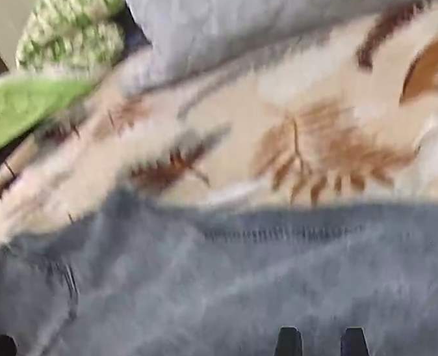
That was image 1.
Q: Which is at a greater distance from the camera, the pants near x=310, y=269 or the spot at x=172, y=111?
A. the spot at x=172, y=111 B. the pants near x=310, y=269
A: A
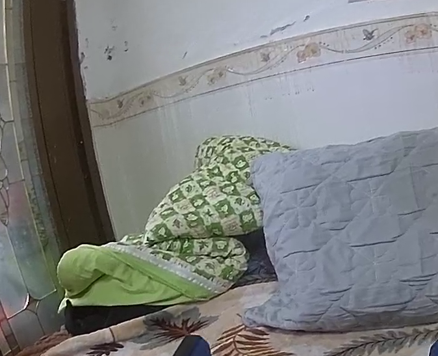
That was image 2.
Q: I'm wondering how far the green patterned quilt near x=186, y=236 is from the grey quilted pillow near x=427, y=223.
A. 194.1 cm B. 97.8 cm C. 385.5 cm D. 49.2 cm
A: D
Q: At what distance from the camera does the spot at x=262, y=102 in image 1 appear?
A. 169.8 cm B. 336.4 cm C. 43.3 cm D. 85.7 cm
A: C
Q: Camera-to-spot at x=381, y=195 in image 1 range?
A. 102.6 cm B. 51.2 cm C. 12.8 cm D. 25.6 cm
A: D
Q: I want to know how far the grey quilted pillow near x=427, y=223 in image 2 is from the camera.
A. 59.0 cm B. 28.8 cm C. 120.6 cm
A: A
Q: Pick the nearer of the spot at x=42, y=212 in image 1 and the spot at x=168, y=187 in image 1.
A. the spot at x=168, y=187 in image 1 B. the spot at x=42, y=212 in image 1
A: A
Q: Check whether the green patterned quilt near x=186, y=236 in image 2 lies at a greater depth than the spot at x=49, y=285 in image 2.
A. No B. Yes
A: A
